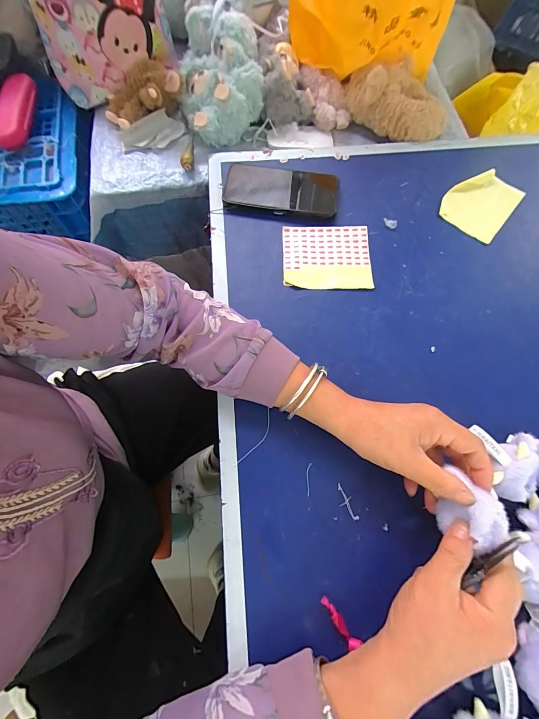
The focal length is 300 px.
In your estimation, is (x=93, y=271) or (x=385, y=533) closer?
(x=93, y=271)

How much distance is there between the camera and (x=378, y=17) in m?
0.44

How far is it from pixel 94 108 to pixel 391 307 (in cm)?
58.1

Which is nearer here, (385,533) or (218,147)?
(385,533)

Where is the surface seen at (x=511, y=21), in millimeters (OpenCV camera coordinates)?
(719, -1006, 903)

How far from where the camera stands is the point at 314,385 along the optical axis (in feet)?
1.00

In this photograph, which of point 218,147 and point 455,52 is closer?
point 218,147

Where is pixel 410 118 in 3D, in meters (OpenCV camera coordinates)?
(0.218, -0.374, 0.470)

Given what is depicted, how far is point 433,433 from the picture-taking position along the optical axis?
10.48 inches

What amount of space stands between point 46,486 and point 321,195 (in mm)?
474

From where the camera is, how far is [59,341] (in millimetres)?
250

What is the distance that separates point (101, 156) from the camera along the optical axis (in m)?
0.49

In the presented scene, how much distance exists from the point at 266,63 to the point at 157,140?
20.8 cm

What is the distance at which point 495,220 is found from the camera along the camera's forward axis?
44.3 centimetres

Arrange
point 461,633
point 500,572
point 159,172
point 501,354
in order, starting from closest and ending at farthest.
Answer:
1. point 461,633
2. point 500,572
3. point 501,354
4. point 159,172

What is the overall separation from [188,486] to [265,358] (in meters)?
0.65

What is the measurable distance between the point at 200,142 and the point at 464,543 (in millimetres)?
646

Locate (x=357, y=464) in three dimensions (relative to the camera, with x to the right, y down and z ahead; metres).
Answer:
(0.098, 0.117, 0.339)

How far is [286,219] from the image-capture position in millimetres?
438

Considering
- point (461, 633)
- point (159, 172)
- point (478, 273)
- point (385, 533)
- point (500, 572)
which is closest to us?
point (461, 633)

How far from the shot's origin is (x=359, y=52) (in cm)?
47.5

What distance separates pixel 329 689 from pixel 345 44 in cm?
78.8

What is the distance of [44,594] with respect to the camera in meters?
0.24
